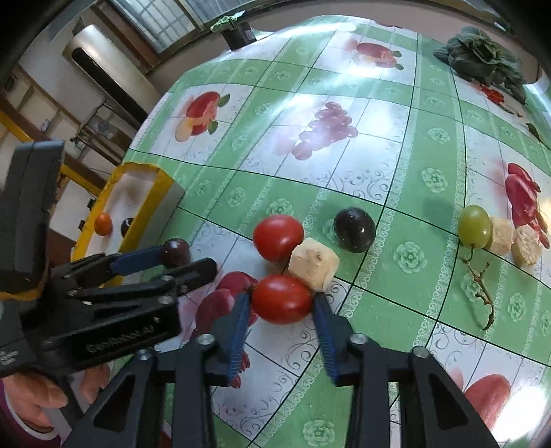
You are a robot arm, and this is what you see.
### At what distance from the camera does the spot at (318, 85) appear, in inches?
~8.4 inches.

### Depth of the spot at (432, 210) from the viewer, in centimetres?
~11.9 centimetres.

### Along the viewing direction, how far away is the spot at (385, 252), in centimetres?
~12.4 centimetres.

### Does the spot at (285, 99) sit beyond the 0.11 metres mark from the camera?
Yes.

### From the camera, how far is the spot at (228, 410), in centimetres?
~12.0 centimetres.

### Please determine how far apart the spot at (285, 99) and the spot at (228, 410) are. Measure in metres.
~0.327 metres.

